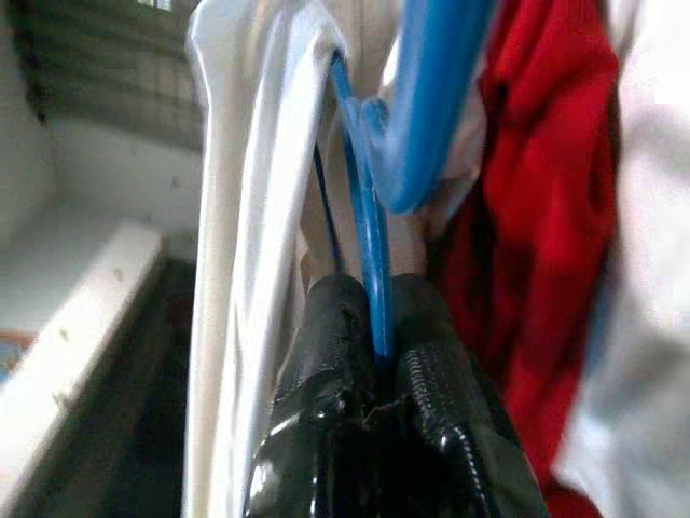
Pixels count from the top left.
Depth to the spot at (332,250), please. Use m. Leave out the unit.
0.121
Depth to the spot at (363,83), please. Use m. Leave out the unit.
0.113
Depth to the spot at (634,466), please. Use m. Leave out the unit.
0.122
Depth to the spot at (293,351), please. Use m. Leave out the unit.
0.070
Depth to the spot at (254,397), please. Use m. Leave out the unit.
0.110
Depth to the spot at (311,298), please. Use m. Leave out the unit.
0.080
